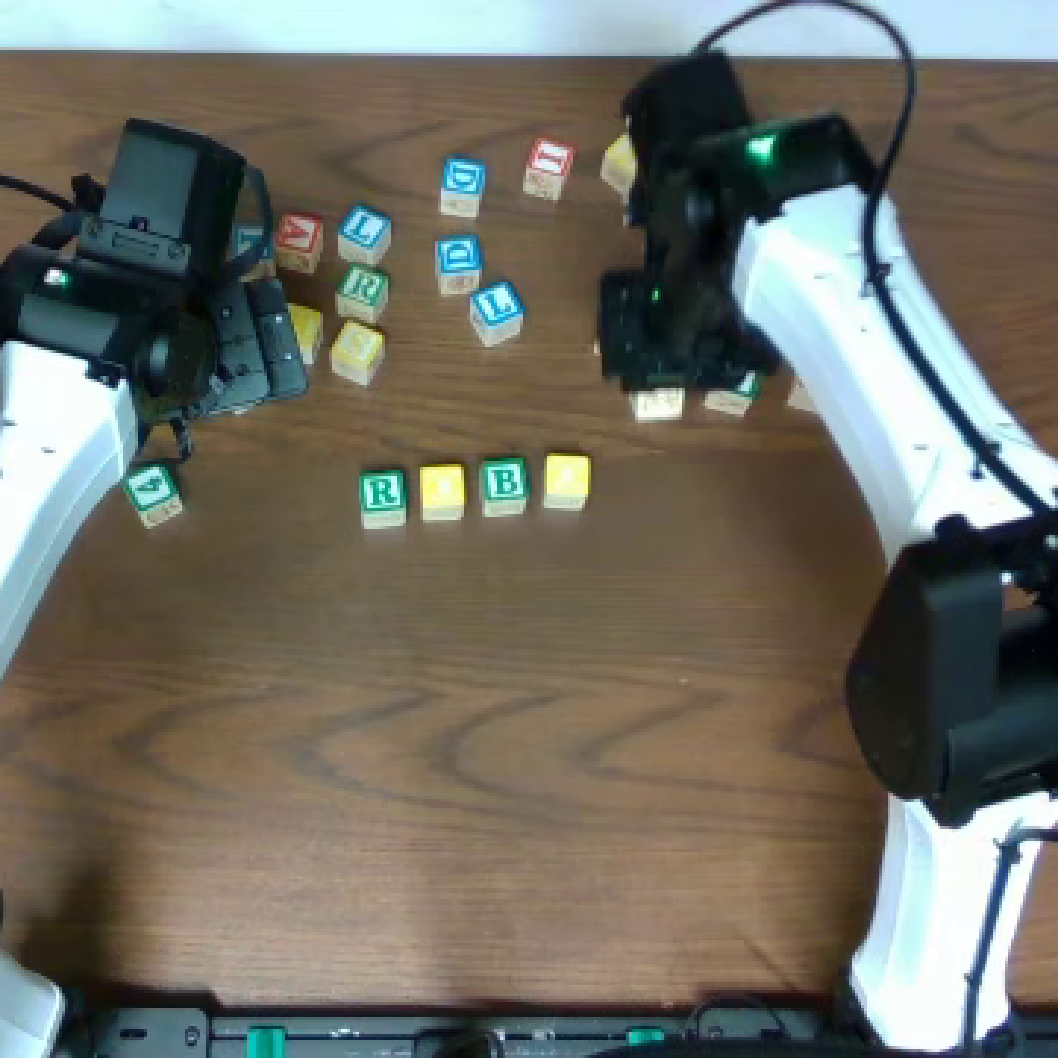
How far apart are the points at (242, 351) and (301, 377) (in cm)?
3.9
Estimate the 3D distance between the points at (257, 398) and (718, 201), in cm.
25.8
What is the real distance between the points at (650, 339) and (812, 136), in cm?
18.2
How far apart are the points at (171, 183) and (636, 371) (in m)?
0.309
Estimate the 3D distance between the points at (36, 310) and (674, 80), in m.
0.353
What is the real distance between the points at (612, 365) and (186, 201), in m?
0.291
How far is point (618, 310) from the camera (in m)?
0.784
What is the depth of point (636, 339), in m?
0.780
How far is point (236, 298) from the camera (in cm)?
71.3
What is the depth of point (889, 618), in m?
0.514
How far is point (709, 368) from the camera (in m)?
0.776
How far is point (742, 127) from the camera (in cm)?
67.7
